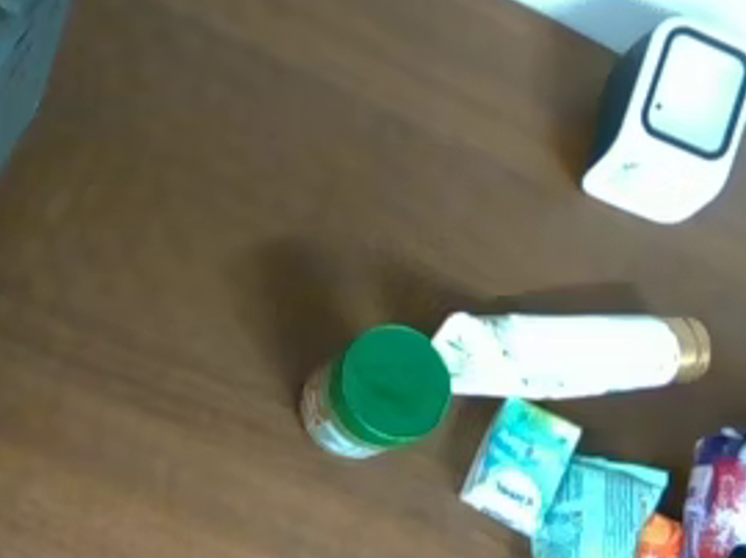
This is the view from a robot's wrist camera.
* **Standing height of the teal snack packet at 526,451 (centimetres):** 3
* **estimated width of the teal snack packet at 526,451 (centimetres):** 5
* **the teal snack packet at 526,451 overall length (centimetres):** 8
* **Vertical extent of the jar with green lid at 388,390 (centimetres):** 9
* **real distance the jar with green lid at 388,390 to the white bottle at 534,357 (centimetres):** 14
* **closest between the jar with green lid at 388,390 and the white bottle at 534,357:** jar with green lid
